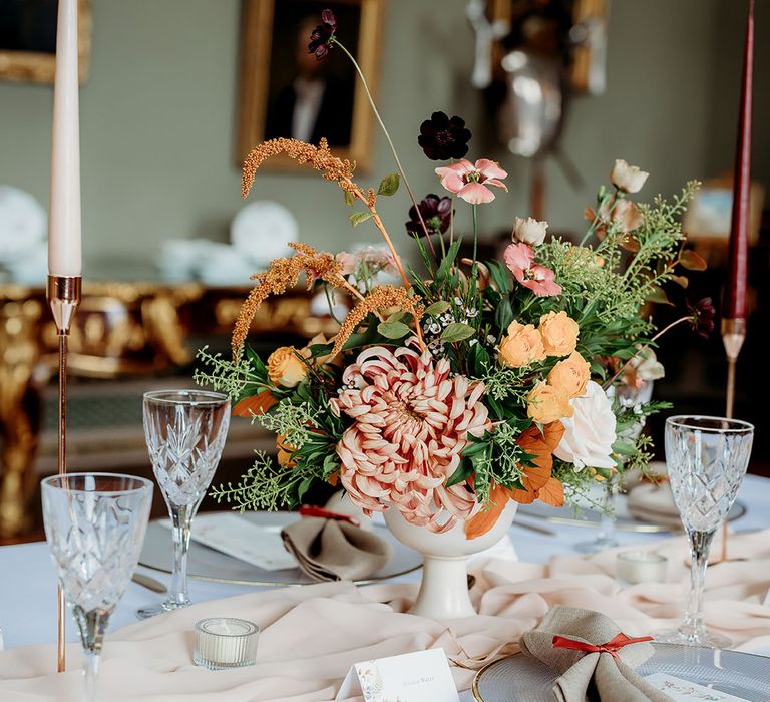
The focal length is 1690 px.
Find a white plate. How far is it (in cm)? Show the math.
Location: (254, 574)
Edge pixels: (141, 554), (420, 560)
Size in the image = sqrt((420 - 141)**2 + (560 - 554)**2) = 279 px
True size ~ 28.2 cm
Depth = focal length * true size / size in the image = 1690 * 28.2 / 279 = 170.8 cm
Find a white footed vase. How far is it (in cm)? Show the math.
Location: (446, 562)
Edge pixels: (424, 616), (508, 500)
Size in the image = sqrt((508 - 424)**2 + (616 - 500)**2) = 143 px
True size ~ 12.9 cm
Depth = focal length * true size / size in the image = 1690 * 12.9 / 143 = 152.5 cm
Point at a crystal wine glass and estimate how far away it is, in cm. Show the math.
Location: (703, 499)
Edge pixels: (693, 644), (711, 417)
Size in the image = sqrt((711 - 693)**2 + (644 - 417)**2) = 228 px
True size ~ 20.6 cm
Depth = focal length * true size / size in the image = 1690 * 20.6 / 228 = 152.7 cm
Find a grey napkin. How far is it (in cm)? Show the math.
Location: (590, 665)
Edge pixels: (533, 629), (670, 701)
Size in the image = sqrt((670 - 533)**2 + (701 - 629)**2) = 155 px
True size ~ 12.1 cm
Depth = focal length * true size / size in the image = 1690 * 12.1 / 155 = 131.9 cm
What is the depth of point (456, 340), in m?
1.414
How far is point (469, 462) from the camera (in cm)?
141.9
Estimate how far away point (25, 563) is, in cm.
170.3
